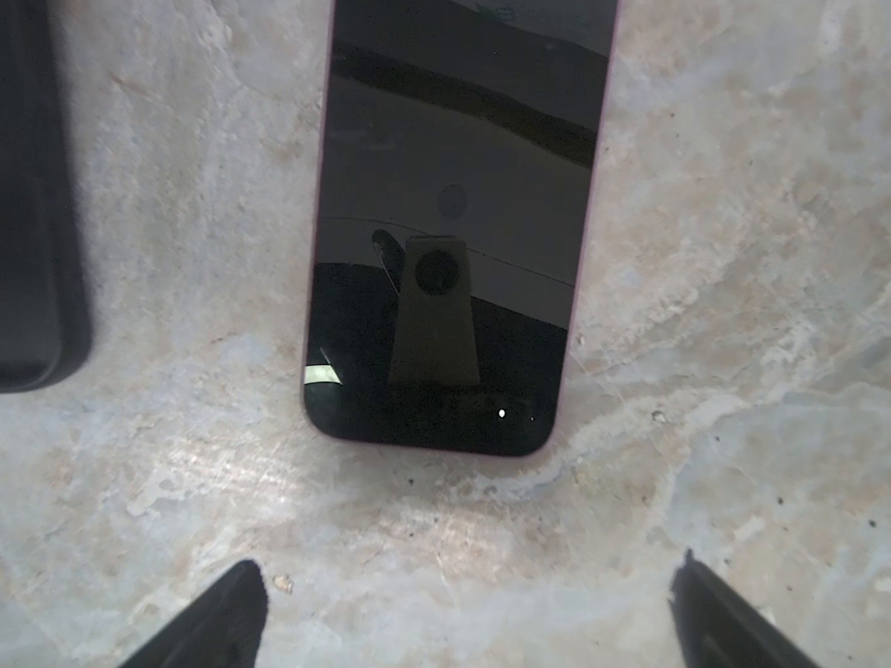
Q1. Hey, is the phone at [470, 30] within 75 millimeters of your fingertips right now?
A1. no

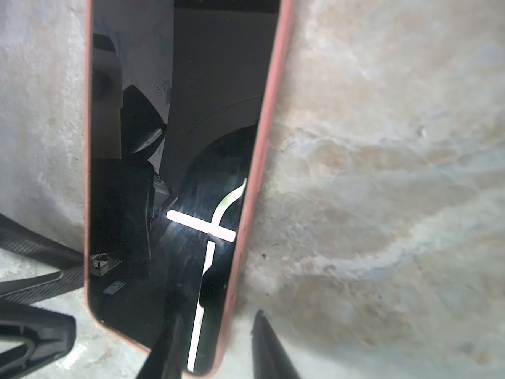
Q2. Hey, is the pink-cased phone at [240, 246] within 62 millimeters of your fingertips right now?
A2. yes

